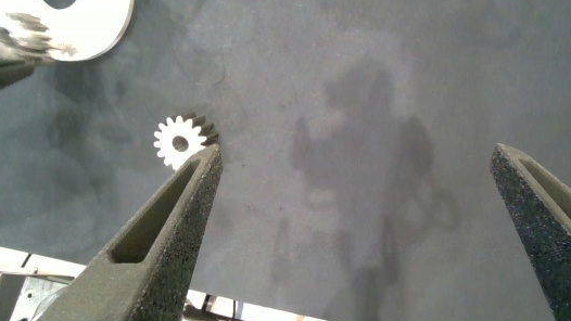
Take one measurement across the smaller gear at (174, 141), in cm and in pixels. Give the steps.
Physical size ≈ 5.2 cm
Edge pixels: (158, 154), (205, 120)
Size in the image = √((205 − 158)² + (154 − 120)²) = 58 px
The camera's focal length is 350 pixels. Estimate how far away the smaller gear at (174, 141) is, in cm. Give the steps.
Distance from the camera = focal length × physical size ÷ size in the image = 350 × 5.2 ÷ 58 = 31.4 cm
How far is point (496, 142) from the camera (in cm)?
32.3
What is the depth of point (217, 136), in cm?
34.2
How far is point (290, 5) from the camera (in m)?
0.306
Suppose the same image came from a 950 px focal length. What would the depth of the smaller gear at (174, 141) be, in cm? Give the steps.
Distance from the camera = focal length × physical size ÷ size in the image = 950 × 5.2 ÷ 58 = 85.2 cm
